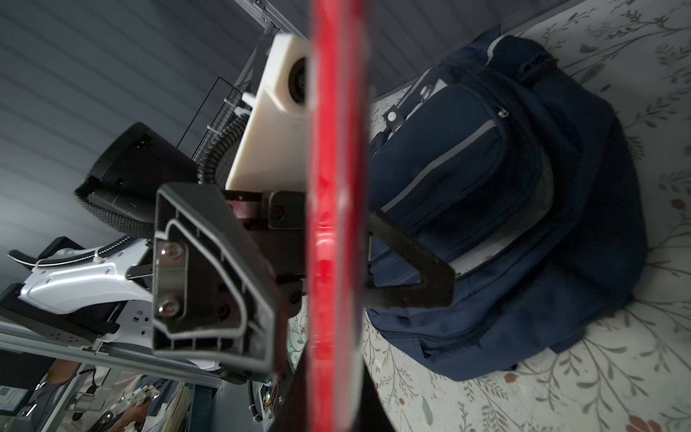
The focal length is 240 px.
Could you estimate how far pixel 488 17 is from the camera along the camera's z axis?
0.47 meters

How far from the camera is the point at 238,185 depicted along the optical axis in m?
0.14

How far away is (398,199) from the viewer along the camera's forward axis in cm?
28.3

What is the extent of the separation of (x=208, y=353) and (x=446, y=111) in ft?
0.99

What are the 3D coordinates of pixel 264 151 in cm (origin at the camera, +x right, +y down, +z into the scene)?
(-3.8, -3.0, 13.1)

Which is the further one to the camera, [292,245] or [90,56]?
[90,56]

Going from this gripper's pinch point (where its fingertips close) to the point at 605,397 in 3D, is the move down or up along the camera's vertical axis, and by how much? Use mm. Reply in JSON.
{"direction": "down", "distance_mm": 79}

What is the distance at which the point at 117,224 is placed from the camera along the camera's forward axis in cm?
17.9

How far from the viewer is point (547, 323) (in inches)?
7.45

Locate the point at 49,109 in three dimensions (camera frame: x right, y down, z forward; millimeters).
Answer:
(-678, -224, 576)

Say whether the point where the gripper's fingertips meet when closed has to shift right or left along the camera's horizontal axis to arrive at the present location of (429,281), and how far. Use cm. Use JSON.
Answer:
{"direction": "right", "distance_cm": 4.4}

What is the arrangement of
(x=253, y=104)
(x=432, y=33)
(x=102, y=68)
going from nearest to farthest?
(x=253, y=104) → (x=432, y=33) → (x=102, y=68)

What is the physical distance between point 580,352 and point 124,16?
3.332 ft

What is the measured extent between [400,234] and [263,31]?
2.797 feet

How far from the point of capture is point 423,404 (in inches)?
10.86

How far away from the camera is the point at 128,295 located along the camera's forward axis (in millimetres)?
260

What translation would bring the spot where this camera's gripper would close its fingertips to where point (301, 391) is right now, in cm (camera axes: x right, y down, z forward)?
(-0.8, -0.4, -2.8)

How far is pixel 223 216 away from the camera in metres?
0.09

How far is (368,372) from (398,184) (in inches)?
9.60

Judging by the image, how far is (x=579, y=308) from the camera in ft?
0.59

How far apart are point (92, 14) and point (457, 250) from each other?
926 mm

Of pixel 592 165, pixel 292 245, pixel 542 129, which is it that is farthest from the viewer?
pixel 542 129

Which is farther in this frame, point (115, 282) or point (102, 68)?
point (102, 68)

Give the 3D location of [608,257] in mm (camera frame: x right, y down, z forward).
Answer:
(210, 34, 185)

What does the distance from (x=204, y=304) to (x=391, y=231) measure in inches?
3.60

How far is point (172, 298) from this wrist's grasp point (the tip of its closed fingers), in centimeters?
6.5
